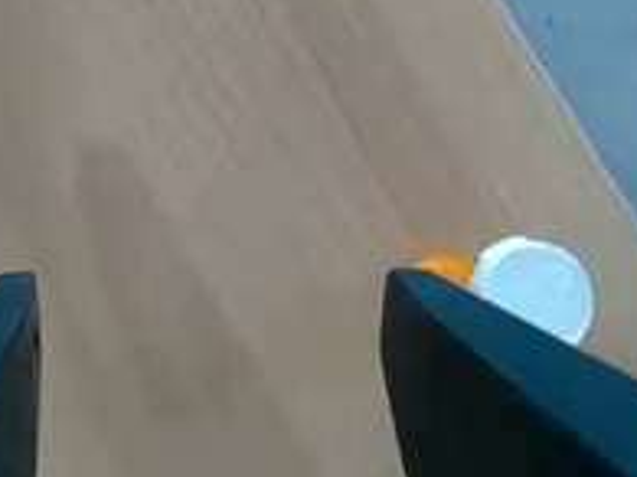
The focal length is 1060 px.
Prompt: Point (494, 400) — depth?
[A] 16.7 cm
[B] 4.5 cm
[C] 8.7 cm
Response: C

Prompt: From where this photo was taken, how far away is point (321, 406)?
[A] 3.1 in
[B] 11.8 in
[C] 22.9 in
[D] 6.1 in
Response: B

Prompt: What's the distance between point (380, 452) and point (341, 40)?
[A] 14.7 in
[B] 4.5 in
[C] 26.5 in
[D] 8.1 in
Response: B

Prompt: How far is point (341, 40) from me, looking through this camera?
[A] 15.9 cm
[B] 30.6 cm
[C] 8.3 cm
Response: B

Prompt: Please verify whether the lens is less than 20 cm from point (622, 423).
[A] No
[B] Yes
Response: B

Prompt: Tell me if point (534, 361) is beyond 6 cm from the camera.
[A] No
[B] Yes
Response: B

